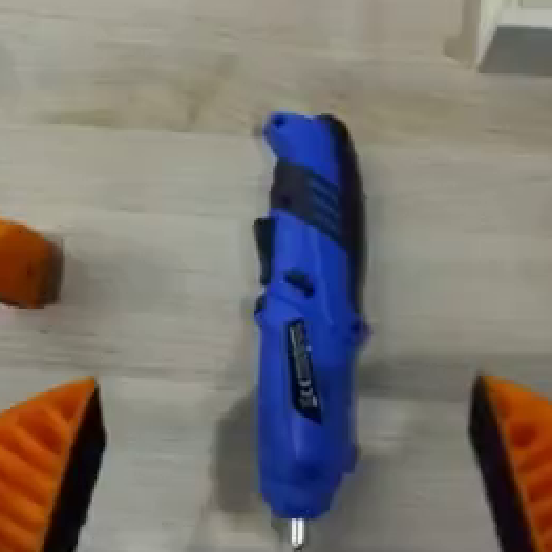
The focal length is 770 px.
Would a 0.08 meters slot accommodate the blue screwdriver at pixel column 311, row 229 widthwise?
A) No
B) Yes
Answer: B
